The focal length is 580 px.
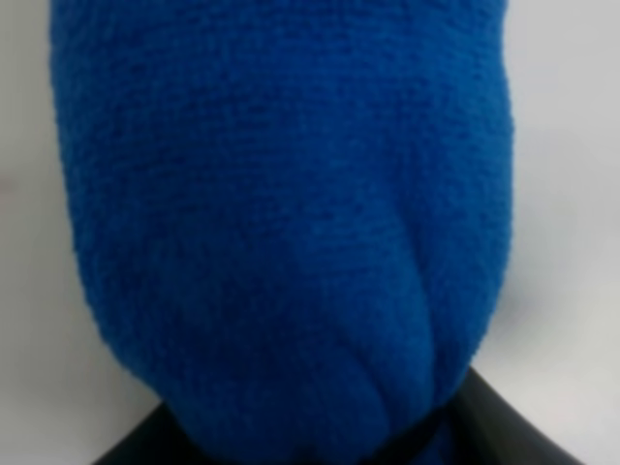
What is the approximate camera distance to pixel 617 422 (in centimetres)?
14.1

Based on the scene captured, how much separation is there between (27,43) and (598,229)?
5.14 inches

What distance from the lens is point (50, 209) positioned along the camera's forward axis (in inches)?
5.05

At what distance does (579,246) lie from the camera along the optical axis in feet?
0.440

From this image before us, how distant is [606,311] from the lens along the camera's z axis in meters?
0.136

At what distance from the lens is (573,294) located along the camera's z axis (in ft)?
0.445

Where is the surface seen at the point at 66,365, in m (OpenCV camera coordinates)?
(-0.055, 0.029, 0.134)

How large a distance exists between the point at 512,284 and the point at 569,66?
1.94 inches

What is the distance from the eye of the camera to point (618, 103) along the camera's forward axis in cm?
12.9

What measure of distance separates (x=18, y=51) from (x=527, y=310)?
125 millimetres

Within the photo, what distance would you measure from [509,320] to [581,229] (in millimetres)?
26

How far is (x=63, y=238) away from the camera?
0.130 meters

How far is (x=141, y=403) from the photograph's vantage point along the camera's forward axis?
0.136 meters

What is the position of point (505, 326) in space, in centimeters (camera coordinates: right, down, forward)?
(4.6, 2.1, 13.6)
